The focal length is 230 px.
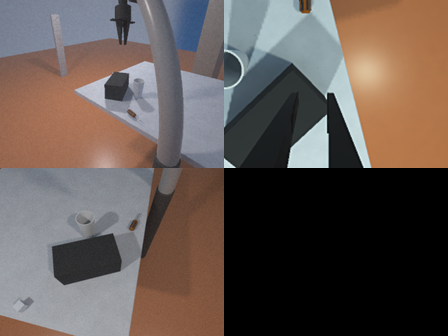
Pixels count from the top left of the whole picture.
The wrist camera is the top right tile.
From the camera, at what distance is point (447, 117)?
4.771ft

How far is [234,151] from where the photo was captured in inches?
16.73

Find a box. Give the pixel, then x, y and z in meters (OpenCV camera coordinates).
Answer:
(264, 112), at (-0.133, 0.053, 0.421)

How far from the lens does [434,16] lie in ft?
4.263

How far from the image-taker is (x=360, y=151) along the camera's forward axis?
0.590 meters

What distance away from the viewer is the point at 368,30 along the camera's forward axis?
124.3 cm

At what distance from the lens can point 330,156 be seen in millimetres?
108

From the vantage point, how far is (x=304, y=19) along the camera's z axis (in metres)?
0.495

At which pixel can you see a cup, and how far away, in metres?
(224, 67), 0.460 metres
